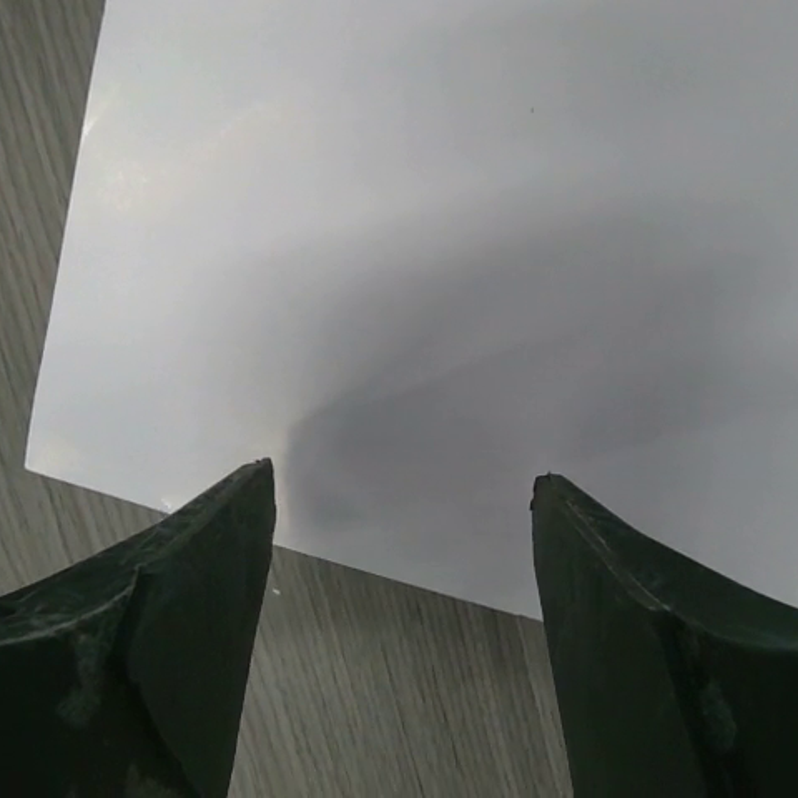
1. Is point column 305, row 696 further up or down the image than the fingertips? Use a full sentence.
In the image, point column 305, row 696 appears further down.
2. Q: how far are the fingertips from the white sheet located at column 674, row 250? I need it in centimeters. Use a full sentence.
The separation between the fingertips and the white sheet measures 7.5 cm.
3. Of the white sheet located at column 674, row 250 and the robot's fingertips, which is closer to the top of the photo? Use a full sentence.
The white sheet located at column 674, row 250 is closer to the top edge than the robot's fingertips.
